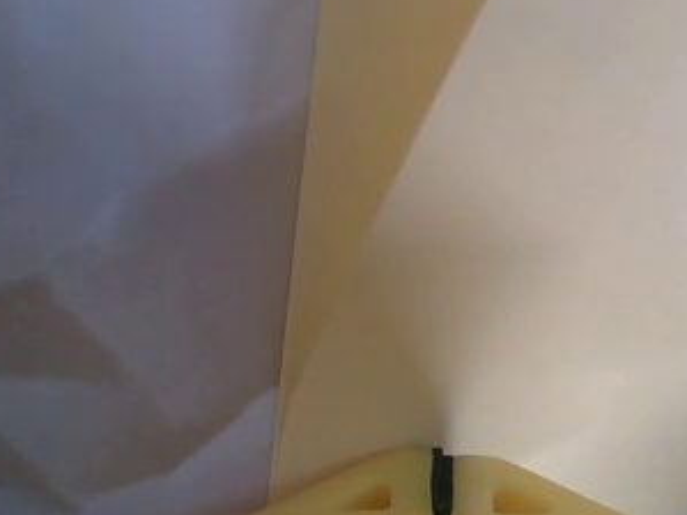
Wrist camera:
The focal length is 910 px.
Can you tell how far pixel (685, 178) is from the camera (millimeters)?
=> 98 millimeters.
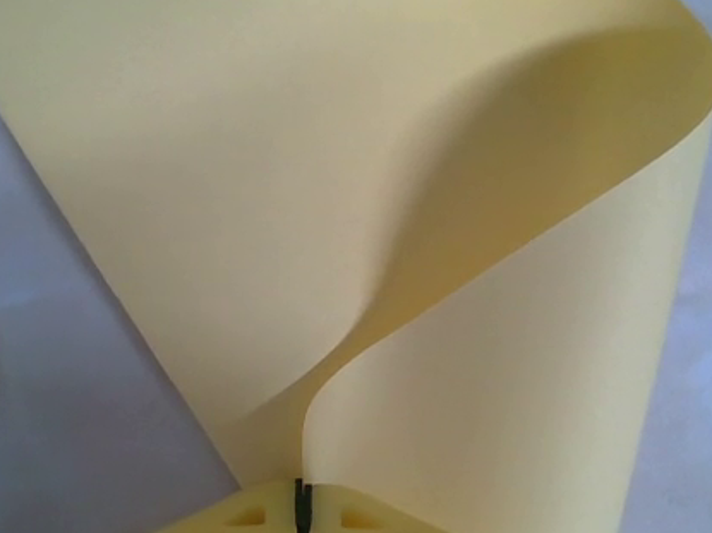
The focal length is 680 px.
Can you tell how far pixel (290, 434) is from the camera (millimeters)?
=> 96 millimeters.
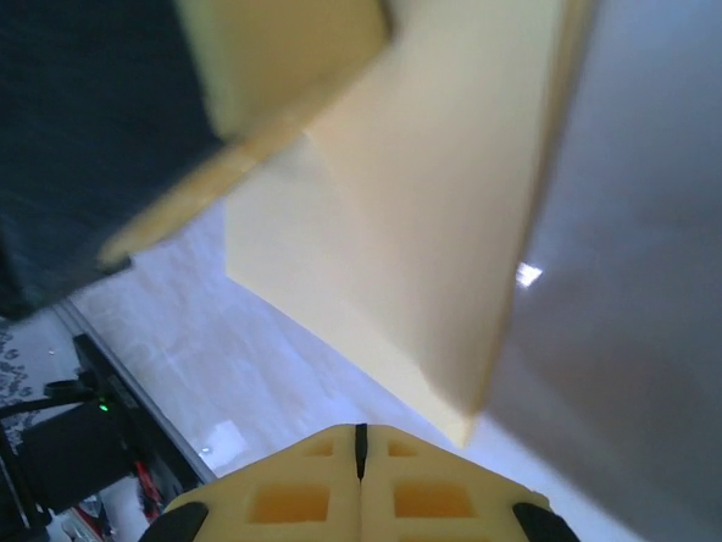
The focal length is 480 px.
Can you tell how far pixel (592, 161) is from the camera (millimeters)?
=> 69 millimeters.
